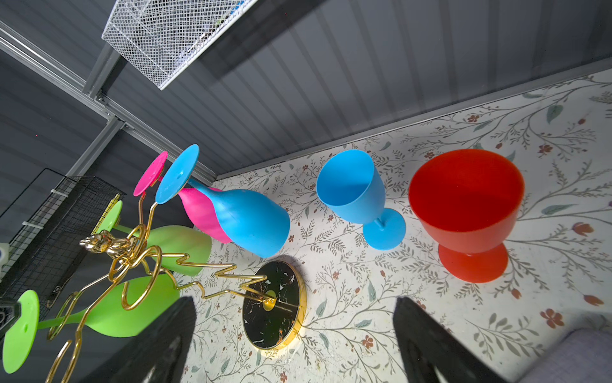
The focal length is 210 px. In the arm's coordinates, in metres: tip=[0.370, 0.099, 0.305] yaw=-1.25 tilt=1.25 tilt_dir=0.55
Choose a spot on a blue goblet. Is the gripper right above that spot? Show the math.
Blue goblet: pixel (349, 182)
Where the gripper would land: (419, 358)
Offset right in the image ≈ -0.009 m
Offset up in the image ≈ 0.202 m
Image right, in the arm's axes = (cos(yaw), sin(yaw)) = (cos(-1.25), sin(-1.25)) = (0.315, -0.949)
Image up, in the arm's axes = (-sin(yaw), cos(yaw)) = (0.949, 0.315)
Move = offset right × image right + offset up × image up = -0.009 × (0.315, -0.949) + 0.202 × (0.949, 0.315) = (0.189, 0.072) m
New position = tip + move = (0.370, 0.099) + (0.189, 0.072) = (0.559, 0.171) m
Length of the move = √(0.189² + 0.072²) = 0.202 m
Lined up (within 0.02 m)? 0.202 ≥ 0.02, so no
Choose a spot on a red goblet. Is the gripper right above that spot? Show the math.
Red goblet: pixel (466, 189)
Where the gripper would land: (419, 358)
Offset right in the image ≈ 0.116 m
Offset up in the image ≈ 0.126 m
Image right, in the arm's axes = (cos(yaw), sin(yaw)) = (cos(-1.25), sin(-1.25)) = (0.315, -0.949)
Image up, in the arm's axes = (-sin(yaw), cos(yaw)) = (0.949, 0.315)
Move = offset right × image right + offset up × image up = 0.116 × (0.315, -0.949) + 0.126 × (0.949, 0.315) = (0.156, -0.070) m
New position = tip + move = (0.370, 0.099) + (0.156, -0.070) = (0.526, 0.029) m
Length of the move = √(0.156² + (-0.070)²) = 0.171 m
Lined up (within 0.02 m)? 0.171 ≥ 0.02, so no
